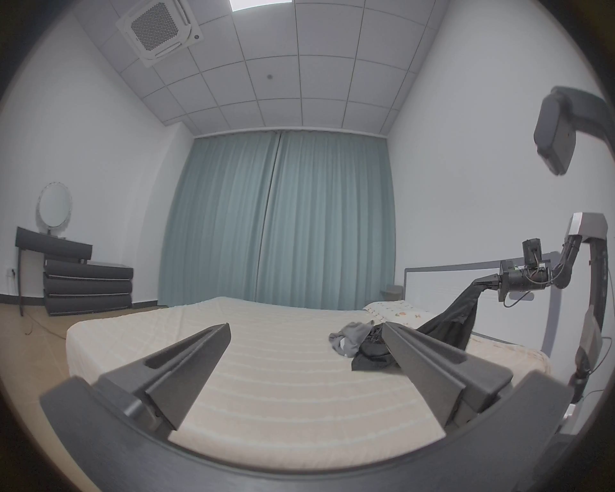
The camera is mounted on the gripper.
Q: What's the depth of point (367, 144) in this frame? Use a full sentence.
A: Measured from the camera, point (367, 144) is 223.0 centimeters away.
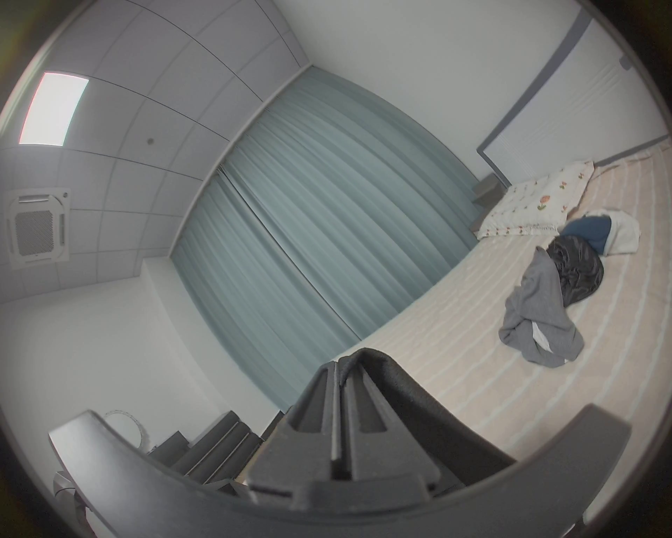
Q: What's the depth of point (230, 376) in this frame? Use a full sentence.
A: Measured from the camera, point (230, 376) is 187.7 centimeters away.
